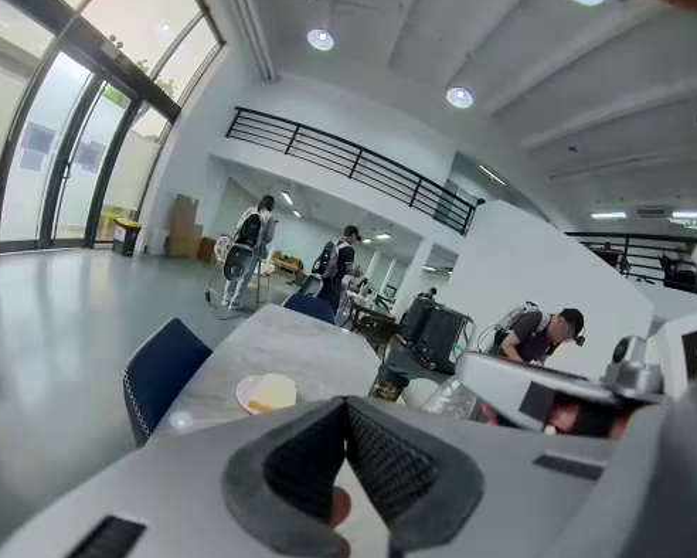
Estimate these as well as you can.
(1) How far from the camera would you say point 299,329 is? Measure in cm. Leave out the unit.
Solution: 100
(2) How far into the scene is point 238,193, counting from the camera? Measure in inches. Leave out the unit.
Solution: 213
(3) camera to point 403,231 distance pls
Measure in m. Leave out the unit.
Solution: 5.14
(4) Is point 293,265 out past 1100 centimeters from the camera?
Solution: no
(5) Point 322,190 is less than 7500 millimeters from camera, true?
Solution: yes
